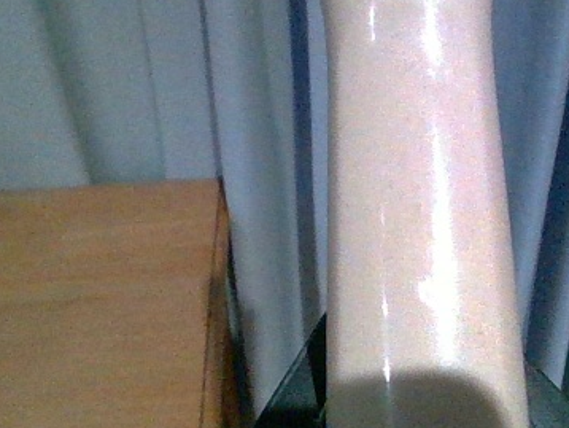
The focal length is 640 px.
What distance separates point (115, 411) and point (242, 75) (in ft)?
1.221

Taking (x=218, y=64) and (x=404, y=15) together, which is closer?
(x=404, y=15)

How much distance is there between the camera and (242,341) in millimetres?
854

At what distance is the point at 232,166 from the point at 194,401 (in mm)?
326

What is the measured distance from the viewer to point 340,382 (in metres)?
0.072

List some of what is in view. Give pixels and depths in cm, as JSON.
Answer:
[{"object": "beige handle", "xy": [414, 118], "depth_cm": 7.6}]

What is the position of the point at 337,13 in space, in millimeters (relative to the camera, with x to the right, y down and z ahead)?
(7, -28, 87)

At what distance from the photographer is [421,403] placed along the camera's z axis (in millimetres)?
67

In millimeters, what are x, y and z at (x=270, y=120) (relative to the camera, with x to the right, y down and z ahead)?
(-15, -110, 743)

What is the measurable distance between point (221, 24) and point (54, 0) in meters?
0.187

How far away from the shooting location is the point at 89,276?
63.4 centimetres

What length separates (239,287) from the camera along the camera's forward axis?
795mm

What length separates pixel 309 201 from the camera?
0.788 meters

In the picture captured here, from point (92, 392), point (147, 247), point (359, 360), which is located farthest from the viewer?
point (147, 247)

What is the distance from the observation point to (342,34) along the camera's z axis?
0.085 metres

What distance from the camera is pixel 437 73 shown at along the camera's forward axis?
0.255 feet

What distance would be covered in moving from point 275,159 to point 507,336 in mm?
702

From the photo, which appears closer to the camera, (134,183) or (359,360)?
(359,360)
